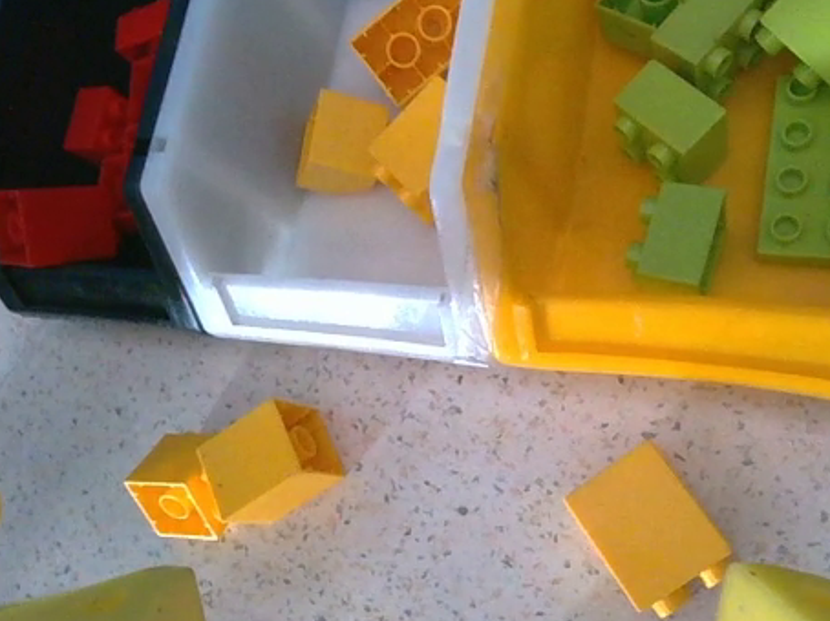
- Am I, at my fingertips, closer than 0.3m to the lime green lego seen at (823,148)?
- yes
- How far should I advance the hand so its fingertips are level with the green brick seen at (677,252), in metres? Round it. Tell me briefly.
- I'd say 0.14m.
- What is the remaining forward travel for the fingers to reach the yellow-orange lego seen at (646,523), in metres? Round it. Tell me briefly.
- Around 0.09m forward.
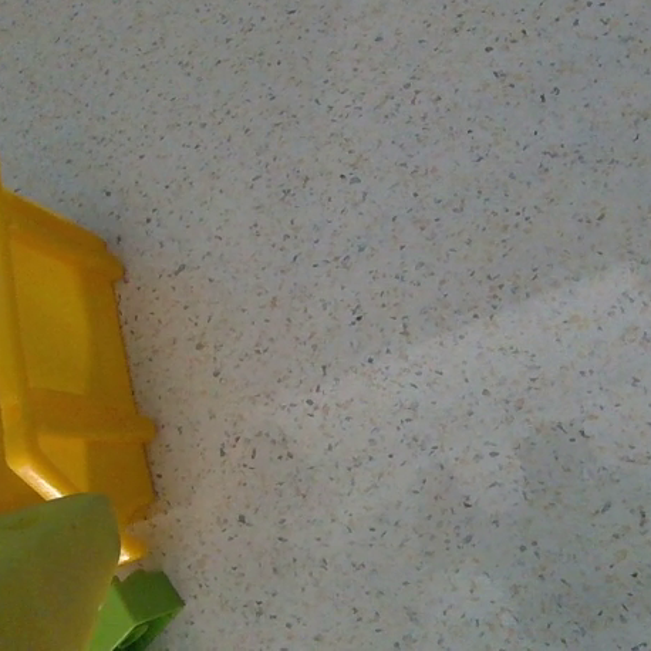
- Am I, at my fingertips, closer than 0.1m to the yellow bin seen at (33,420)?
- no
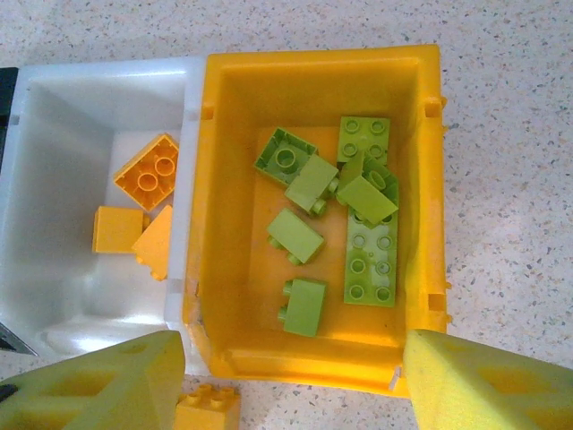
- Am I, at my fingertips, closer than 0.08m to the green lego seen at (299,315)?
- no
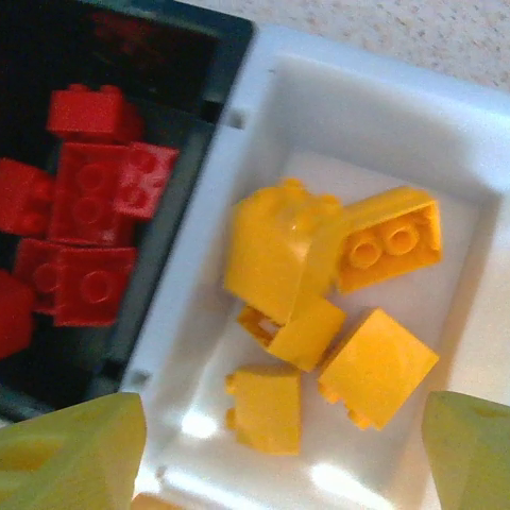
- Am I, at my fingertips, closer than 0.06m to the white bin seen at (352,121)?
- no
